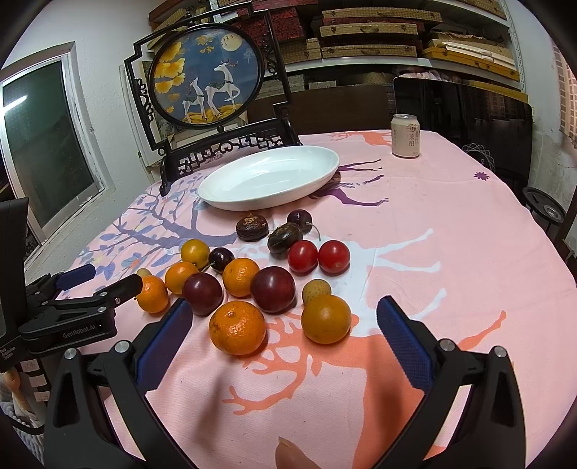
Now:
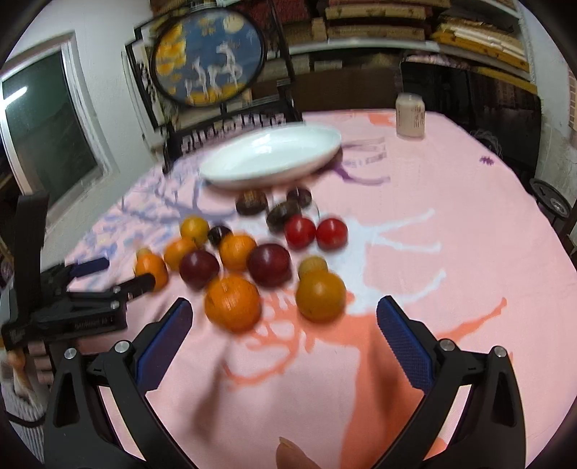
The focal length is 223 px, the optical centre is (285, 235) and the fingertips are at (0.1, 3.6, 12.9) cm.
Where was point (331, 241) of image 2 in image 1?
[334, 264]
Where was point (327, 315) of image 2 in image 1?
[334, 339]
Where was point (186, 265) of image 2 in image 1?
[188, 290]
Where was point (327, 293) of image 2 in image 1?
[333, 317]
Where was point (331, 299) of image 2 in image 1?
[337, 323]
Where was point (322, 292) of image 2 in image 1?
[328, 317]
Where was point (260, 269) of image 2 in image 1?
[264, 294]
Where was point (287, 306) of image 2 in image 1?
[293, 330]
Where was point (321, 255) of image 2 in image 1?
[324, 278]
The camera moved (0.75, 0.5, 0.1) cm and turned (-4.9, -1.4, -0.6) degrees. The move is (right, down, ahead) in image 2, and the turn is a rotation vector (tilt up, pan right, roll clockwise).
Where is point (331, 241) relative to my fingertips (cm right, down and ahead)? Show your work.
Match in image 1: (334, 264)
Lens distortion: small
With the camera's turn undone = (334, 264) rotated by (4.9, 1.4, 0.6) degrees = (339, 245)
Parallax in x = 339 - 331 = 8 px, too small to triangulate
Depth ≈ 19.8 cm
Right of the camera = (x - centre x) · depth / focal length = (331 - 285) · 19.8 / 223 = 4.1 cm
Down from the camera = (y - centre y) · depth / focal length = (241 - 235) · 19.8 / 223 = 0.5 cm
Offset = (right, down, depth) - fingertips = (4.1, 0.5, 19.8) - (0.1, 3.6, 12.9) = (4.0, -3.1, 6.9) cm
Would closing now pinch that exact spot? no
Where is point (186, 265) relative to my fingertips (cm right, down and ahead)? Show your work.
Match in image 1: (188, 290)
Lens distortion: too large to triangulate
Depth ≈ 19.2 cm
Right of the camera ≈ -9.3 cm
Down from the camera ≈ 2.8 cm
Offset = (right, down, depth) - fingertips = (-9.3, 2.8, 19.2) - (0.1, 3.6, 12.9) = (-9.4, -0.8, 6.3) cm
Would closing now pinch that exact spot? no
